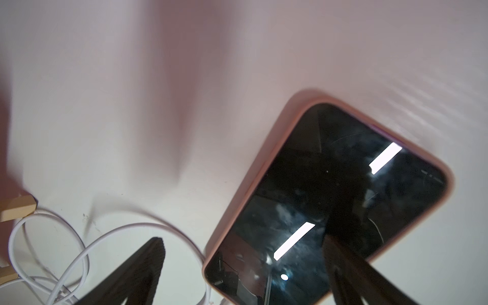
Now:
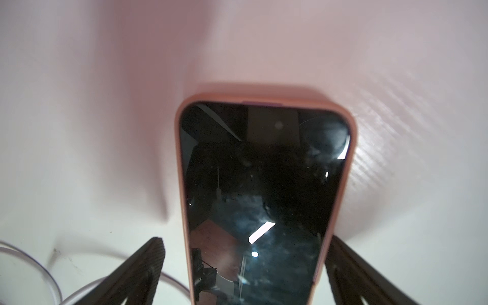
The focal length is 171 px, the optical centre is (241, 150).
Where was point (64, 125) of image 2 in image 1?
[91, 102]
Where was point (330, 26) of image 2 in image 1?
out of view
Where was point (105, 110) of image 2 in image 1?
[116, 85]
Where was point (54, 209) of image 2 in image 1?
[85, 174]
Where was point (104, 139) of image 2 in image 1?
[117, 109]
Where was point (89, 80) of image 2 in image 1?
[106, 64]
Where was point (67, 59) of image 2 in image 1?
[93, 50]
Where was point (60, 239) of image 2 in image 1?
[88, 202]
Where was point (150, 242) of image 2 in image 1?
on the gripper
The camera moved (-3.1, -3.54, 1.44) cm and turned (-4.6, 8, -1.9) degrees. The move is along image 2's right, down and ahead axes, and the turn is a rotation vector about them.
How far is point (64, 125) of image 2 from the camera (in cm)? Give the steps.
In image 1: (91, 102)
Lens distortion: small
With the camera's turn undone = (91, 102) rotated by (4.6, -8, 1.9) degrees = (39, 72)
Shift in y = 72 - 125 = -53 px
Pixels from centre = 72 - 150 = -78 px
Depth = (focal length × move down - pixels from centre × move ahead) / shift = (171 × (-3.54) - (-78) × 1.44) / (-53) = (-605.34 - (-112.32)) / (-53) = -493.02 / (-53) = 9.3 cm
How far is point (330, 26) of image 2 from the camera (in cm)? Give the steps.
In image 1: out of view, so can't triangulate
Estimated depth ≈ 6.2 cm
